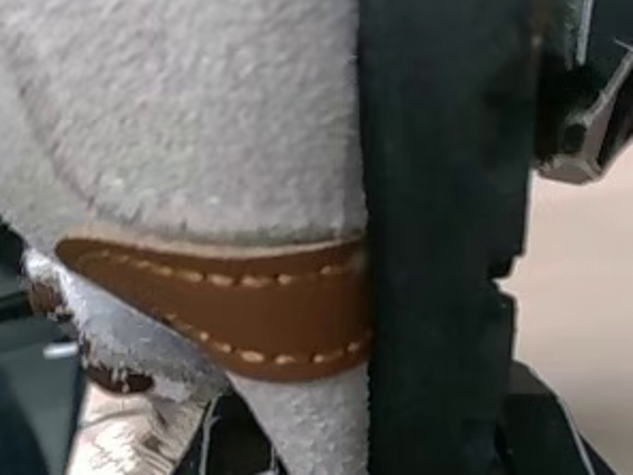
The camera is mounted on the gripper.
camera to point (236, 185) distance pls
58 mm, roughly.

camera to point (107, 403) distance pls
398 mm, roughly.

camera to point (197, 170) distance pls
57 mm, roughly.

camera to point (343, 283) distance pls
59 mm, roughly.

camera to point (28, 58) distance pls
57 mm, roughly.

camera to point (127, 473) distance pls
353 mm, roughly.

